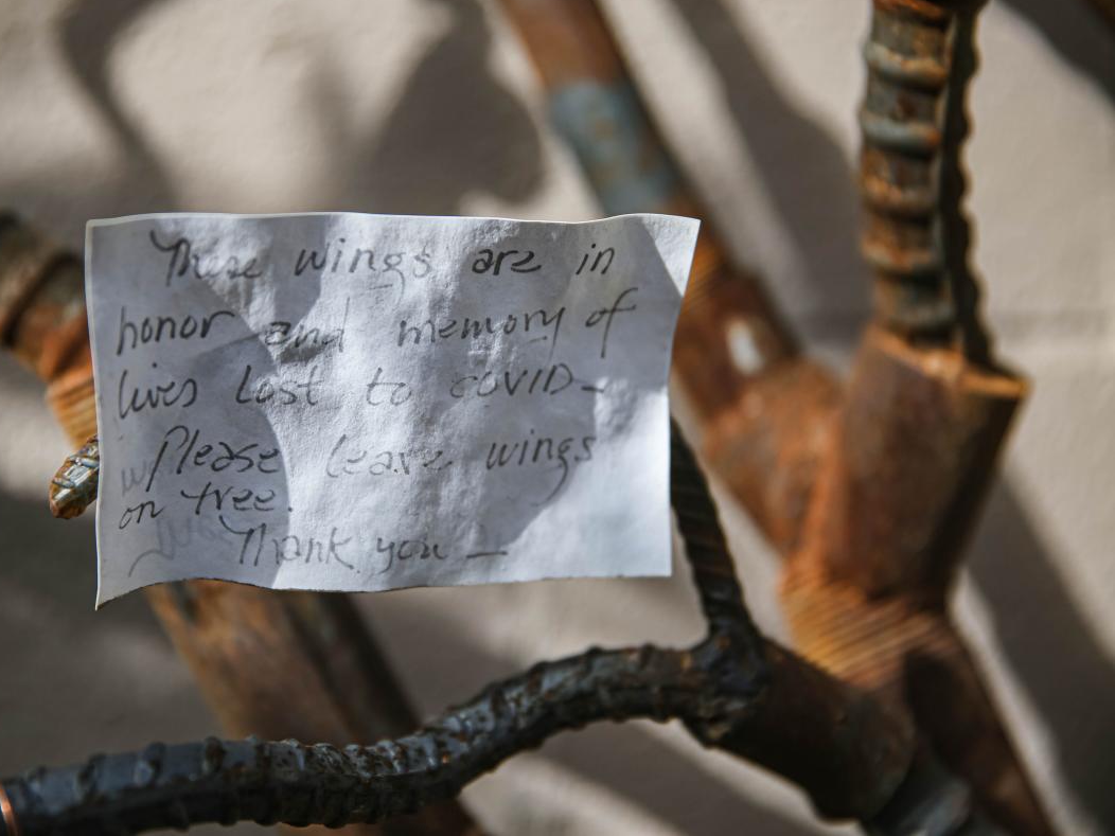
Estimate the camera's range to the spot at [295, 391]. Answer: 37.4 centimetres
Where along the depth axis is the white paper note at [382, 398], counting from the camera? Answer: 37.8 centimetres
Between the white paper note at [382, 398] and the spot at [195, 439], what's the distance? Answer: 3.8 centimetres
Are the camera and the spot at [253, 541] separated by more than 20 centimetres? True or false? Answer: True
